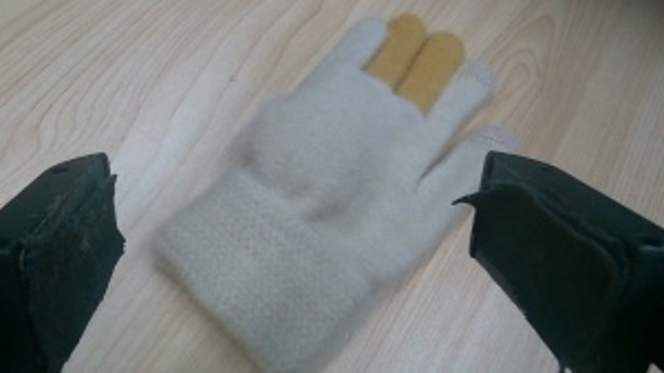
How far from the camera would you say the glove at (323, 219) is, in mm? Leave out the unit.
191

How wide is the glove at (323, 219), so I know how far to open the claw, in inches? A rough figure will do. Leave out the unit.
4

